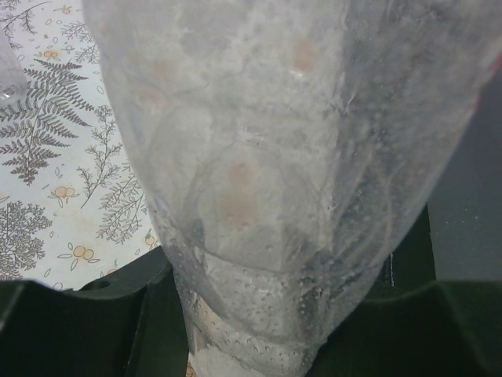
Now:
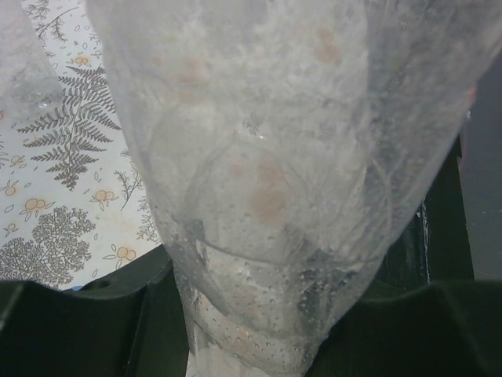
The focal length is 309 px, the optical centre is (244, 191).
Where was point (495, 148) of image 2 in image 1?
[459, 162]
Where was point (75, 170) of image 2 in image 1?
[35, 164]
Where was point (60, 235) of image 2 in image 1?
[12, 231]
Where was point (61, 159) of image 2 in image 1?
[20, 152]
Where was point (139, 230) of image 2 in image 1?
[99, 229]
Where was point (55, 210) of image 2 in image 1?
[9, 205]
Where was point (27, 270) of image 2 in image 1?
out of view
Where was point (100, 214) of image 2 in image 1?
[58, 210]
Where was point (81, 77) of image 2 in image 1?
[48, 71]
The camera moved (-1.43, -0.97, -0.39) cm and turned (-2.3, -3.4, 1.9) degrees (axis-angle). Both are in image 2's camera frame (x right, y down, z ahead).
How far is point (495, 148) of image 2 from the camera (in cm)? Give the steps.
Match in image 1: (459, 162)
Lens distortion: small
Corrected for the turn = (459, 162) rotated by (2.3, 3.4, -1.9) degrees = (487, 140)
Shift in x = 487 - 495 = -8 px, too small to triangulate
Estimated depth ≈ 41.6 cm
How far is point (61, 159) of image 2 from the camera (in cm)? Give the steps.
Match in image 1: (20, 152)
Lens distortion: small
Corrected for the turn = (20, 152) rotated by (2.3, 3.4, -1.9) degrees = (44, 148)
Shift in x = 44 - 61 = -17 px
Pixels from centre = 44 - 244 = -200 px
Depth = (focal length * move right - pixels from centre * move ahead) / shift = (309 * (-1.43) - (-200) * (-0.39)) / (-17) = (-441.87 - 78) / (-17) = -519.87 / (-17) = 30.6 cm
